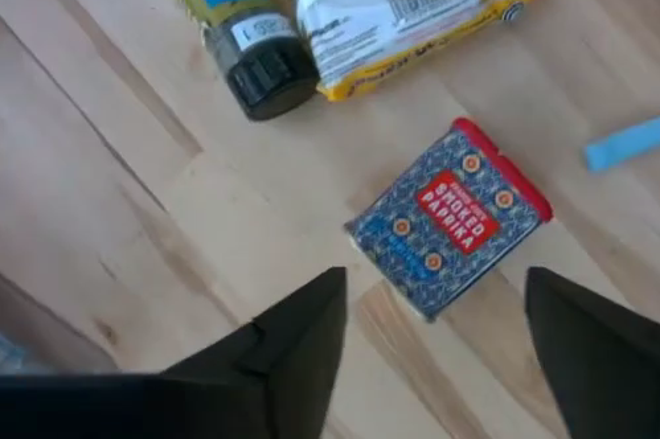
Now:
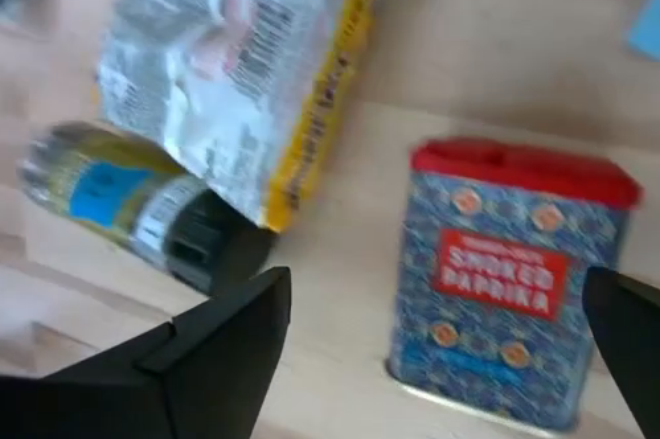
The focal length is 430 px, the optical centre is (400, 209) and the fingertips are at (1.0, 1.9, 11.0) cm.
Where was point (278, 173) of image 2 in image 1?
[366, 69]
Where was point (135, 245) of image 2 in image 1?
[218, 32]
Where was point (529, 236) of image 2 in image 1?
[487, 202]
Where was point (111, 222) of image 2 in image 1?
[213, 6]
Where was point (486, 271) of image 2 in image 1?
[450, 206]
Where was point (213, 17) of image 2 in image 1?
out of view
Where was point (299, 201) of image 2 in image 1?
[353, 93]
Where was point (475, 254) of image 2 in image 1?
[452, 194]
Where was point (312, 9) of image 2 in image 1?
[467, 3]
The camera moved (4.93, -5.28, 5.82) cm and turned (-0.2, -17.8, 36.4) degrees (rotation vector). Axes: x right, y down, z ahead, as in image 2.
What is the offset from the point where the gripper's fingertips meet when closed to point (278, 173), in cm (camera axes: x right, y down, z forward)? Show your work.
Match in image 1: (366, 69)
Lens distortion: small
With the camera's turn undone = (366, 69) rotated by (0.2, 17.8, -36.4) degrees = (415, 75)
Disparity in x = 415 - 278 = 137 px
Pixels from centre = 415 - 400 = 15 px
Depth = (focal length × move right - pixels from centre × move ahead) / disparity = (430 × 4.93 - 15 × 5.82) / 137 = (2119.9 - 87.3) / 137 = 2032.6 / 137 = 14.8 cm
Right of the camera = (x - centre x) × depth / focal length = (278 - 400) × 14.8 / 430 = -4.2 cm
Down from the camera = (y - centre y) × depth / focal length = (173 - 209) × 14.8 / 430 = -1.2 cm
From the fingertips = (right, down, depth) - fingertips = (-4.2, -1.2, 14.8) - (1.0, 1.9, 11.0) = (-5.2, -3.1, 3.8) cm
Would the fingertips close on that exact spot? no
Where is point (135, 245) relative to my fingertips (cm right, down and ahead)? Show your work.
Match in image 1: (218, 32)
Lens distortion: small
With the camera's turn undone = (218, 32) rotated by (0.2, 17.8, -36.4) degrees = (293, 138)
Disparity in x = 293 - 135 = 158 px
Pixels from centre = 293 - 400 = -107 px
Depth = (focal length × move right - pixels from centre × move ahead) / disparity = (430 × 4.93 - (-107) × 5.82) / 158 = (2119.9 - (-622.74)) / 158 = 2742.64 / 158 = 17.4 cm
Right of the camera = (x - centre x) × depth / focal length = (135 - 400) × 17.4 / 430 = -10.7 cm
Down from the camera = (y - centre y) × depth / focal length = (245 - 209) × 17.4 / 430 = 1.5 cm
From the fingertips = (right, down, depth) - fingertips = (-10.7, 1.5, 17.4) - (1.0, 1.9, 11.0) = (-11.7, -0.4, 6.4) cm
Would the fingertips close on that exact spot? no
